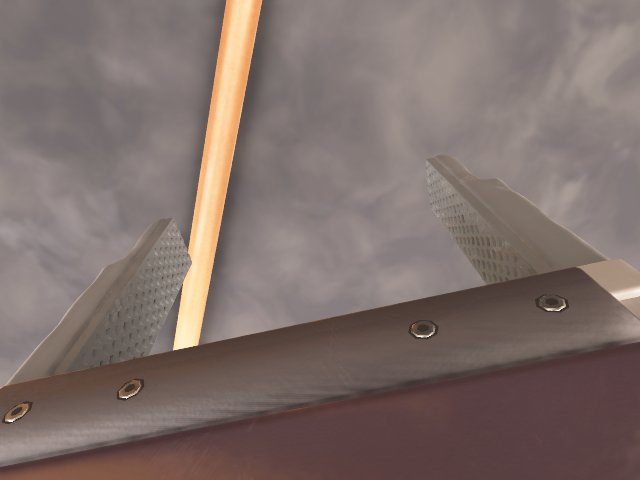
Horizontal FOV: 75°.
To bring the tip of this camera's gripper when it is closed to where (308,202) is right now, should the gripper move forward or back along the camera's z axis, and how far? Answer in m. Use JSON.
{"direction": "forward", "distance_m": 0.064}

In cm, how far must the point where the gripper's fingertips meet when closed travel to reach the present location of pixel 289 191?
6.4

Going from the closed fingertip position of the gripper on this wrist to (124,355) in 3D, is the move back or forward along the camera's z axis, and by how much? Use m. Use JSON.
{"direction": "back", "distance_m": 0.062}

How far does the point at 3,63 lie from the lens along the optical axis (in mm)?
209

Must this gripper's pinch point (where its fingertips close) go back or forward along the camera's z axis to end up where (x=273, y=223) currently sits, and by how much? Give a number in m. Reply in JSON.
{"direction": "forward", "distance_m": 0.070}

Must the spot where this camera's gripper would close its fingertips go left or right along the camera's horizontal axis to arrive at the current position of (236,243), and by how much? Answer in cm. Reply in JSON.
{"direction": "left", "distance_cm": 4.5}

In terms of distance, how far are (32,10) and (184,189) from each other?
108 mm

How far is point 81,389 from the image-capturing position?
7.4cm

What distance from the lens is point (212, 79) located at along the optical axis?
21.6 centimetres

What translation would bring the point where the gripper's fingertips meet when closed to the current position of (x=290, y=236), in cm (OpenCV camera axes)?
(-1.1, 1.0, 7.4)

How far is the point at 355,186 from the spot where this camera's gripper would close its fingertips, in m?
0.070

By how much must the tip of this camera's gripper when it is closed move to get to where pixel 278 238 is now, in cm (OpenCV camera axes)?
(-1.8, 1.1, 7.4)

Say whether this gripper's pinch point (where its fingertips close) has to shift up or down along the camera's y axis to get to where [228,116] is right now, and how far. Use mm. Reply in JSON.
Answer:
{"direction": "up", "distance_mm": 50}

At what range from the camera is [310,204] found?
0.250 m

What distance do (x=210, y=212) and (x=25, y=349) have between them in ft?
0.591

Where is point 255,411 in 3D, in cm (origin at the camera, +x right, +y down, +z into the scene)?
(-0.9, 2.5, 6.1)

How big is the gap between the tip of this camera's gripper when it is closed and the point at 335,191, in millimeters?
66

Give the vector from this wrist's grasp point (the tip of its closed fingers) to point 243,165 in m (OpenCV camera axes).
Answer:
(-0.036, -0.030, 0.052)

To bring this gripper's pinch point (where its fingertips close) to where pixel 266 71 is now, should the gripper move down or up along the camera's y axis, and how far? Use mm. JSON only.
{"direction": "up", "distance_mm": 75}

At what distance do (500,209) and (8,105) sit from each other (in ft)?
0.798
